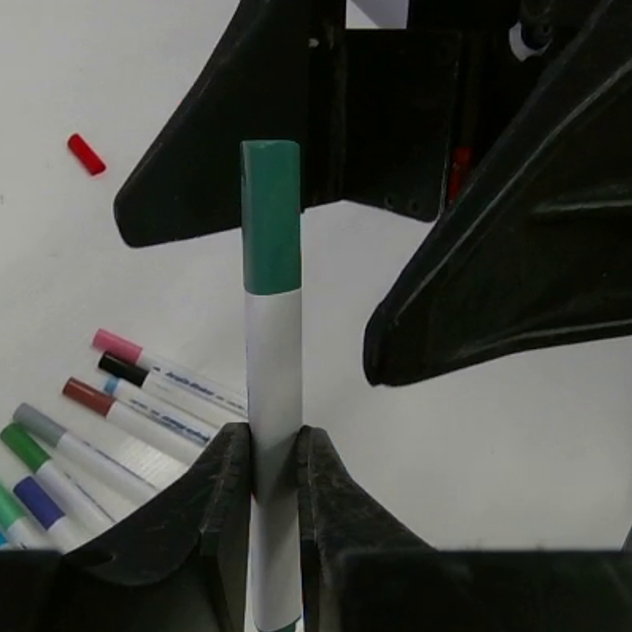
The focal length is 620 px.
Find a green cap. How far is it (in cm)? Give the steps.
Pixel: (15, 434)
Edge pixels: (6, 427), (42, 466)
Size in the image = sqrt((42 - 6)**2 + (466 - 427)**2) = 53 px
Actual size ~ 3.1 cm
Depth = focal length * actual size / size in the image = 620 * 3.1 / 53 = 36.3 cm
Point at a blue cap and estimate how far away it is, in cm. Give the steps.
Pixel: (29, 489)
Edge pixels: (20, 481), (55, 522)
Size in the image = sqrt((55 - 20)**2 + (522 - 481)**2) = 54 px
Actual size ~ 3.0 cm
Depth = focal length * actual size / size in the image = 620 * 3.0 / 54 = 34.4 cm
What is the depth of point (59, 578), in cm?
3.9
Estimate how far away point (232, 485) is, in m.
0.104
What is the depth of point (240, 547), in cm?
11.2
